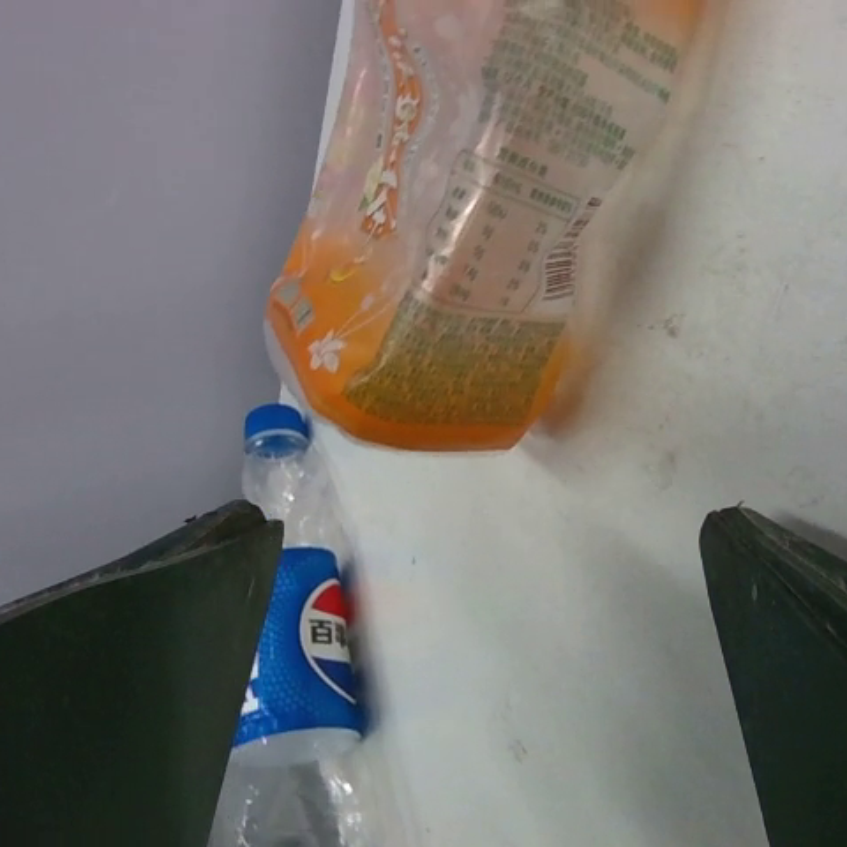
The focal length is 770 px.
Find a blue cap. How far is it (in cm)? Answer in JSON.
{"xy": [274, 419], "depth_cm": 39.2}
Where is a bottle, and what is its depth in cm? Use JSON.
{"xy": [283, 794], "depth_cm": 30.6}
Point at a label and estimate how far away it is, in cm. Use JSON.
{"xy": [299, 692], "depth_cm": 29.6}
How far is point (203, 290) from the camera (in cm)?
44.7
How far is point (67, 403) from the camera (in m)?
0.435
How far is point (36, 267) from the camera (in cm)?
40.1
